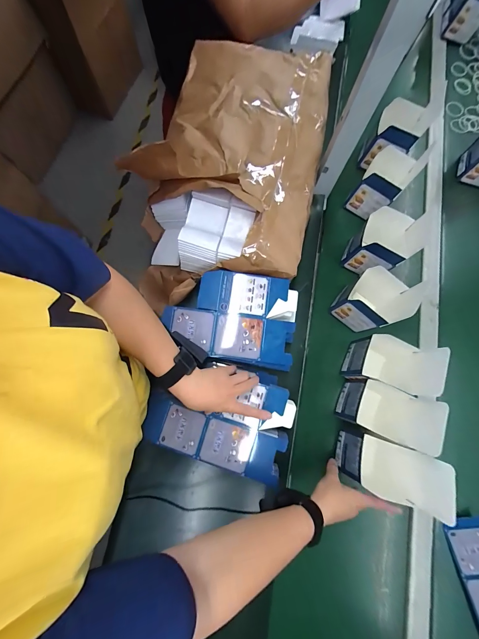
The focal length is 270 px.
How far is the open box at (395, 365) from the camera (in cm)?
51.1
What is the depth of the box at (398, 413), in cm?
49.5
